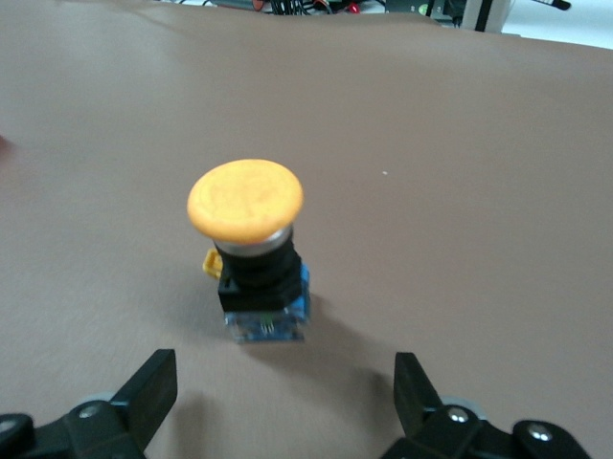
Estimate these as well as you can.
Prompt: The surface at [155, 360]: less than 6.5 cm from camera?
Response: No.

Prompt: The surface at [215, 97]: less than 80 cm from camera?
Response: Yes.

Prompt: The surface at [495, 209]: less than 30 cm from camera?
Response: Yes.

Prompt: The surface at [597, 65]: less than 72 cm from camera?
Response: Yes.

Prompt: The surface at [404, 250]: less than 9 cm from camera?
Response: No.

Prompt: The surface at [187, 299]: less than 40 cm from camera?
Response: Yes.

